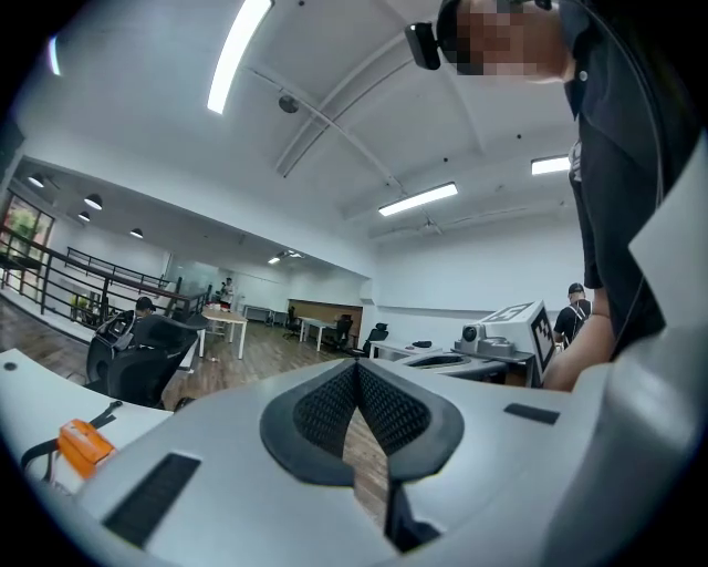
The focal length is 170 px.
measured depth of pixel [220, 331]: 3.77 m
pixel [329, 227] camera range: 3.37 m
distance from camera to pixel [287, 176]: 2.66 m
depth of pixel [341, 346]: 4.38 m
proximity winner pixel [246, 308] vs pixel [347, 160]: Pixel [347, 160]
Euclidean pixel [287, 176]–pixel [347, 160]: 1.19 m
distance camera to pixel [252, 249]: 5.58 m
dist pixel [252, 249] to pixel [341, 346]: 4.63 m
